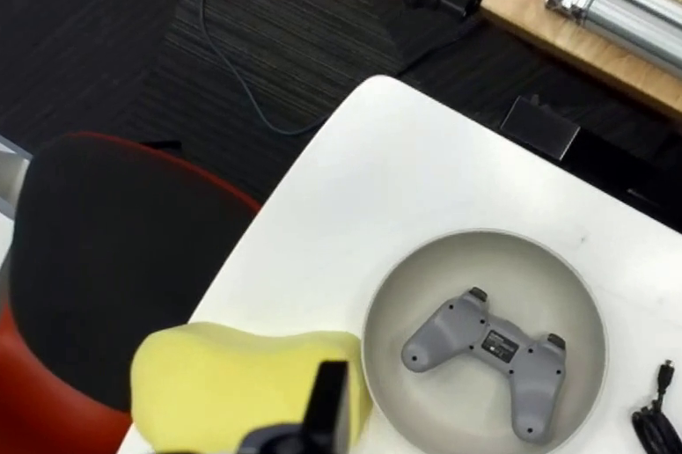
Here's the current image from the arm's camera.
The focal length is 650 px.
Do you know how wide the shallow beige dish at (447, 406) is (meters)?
Around 0.222 meters across.
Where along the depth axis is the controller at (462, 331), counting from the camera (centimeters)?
I'd estimate 58.9 centimeters.
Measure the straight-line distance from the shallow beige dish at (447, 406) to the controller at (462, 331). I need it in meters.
About 0.090 meters apart.
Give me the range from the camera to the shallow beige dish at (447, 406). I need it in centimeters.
Around 63.7 centimeters.
